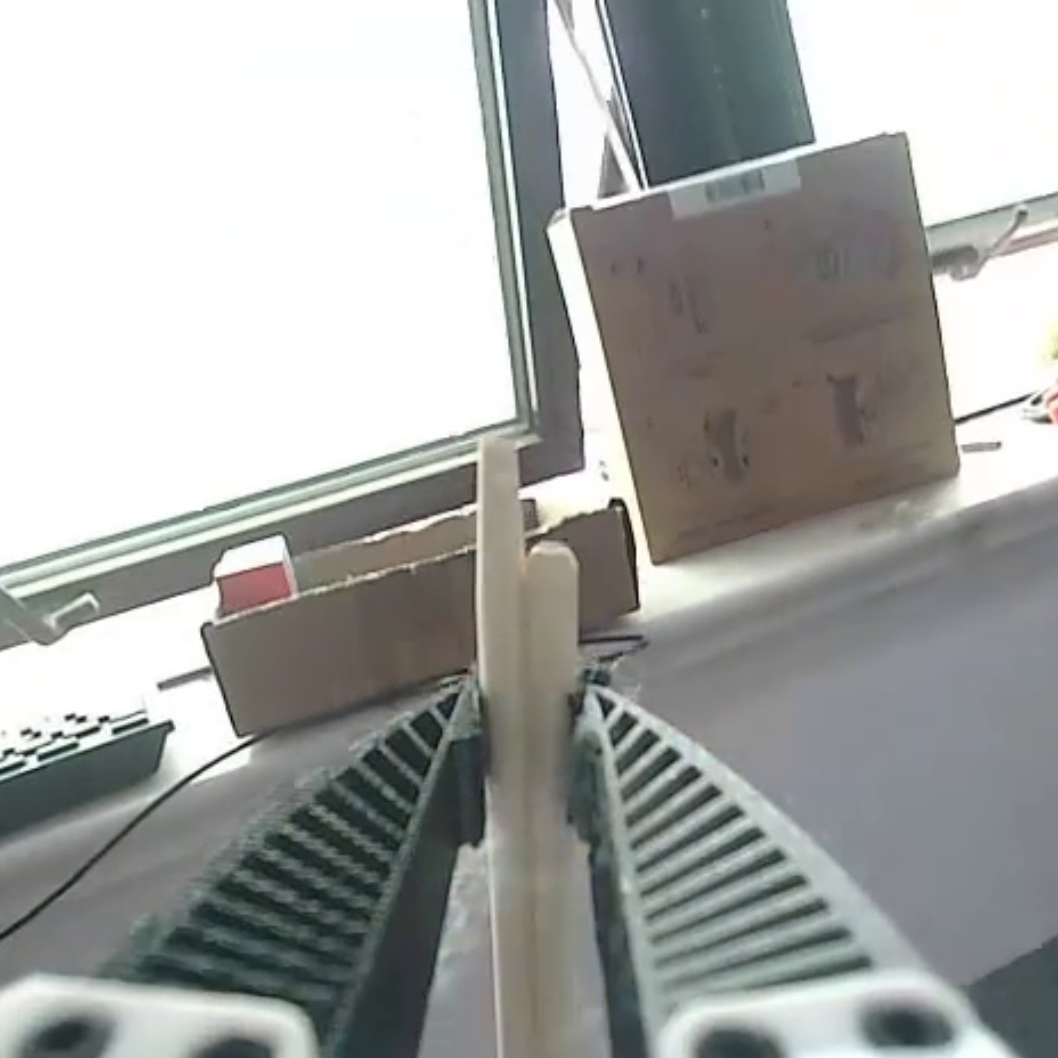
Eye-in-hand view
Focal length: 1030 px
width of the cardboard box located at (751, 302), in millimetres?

183 millimetres

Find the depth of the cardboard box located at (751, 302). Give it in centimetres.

53.5 centimetres

